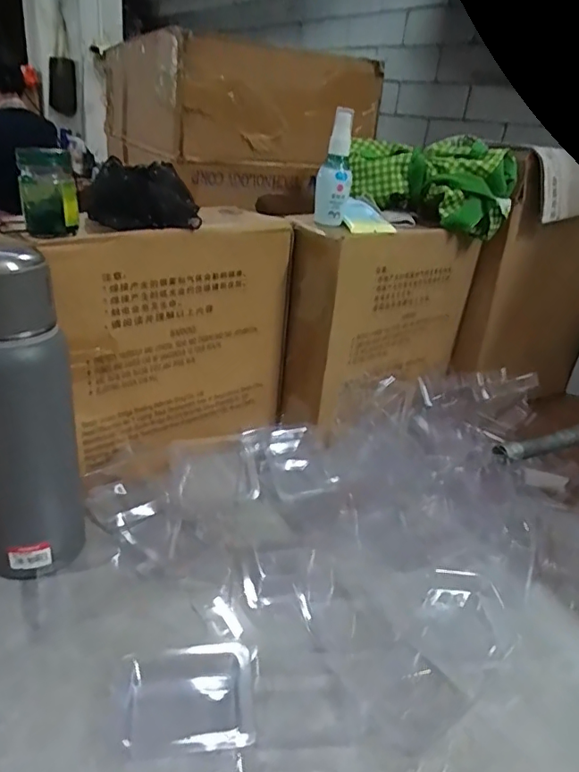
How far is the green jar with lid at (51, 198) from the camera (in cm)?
44.4
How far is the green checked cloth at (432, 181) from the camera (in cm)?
68.4
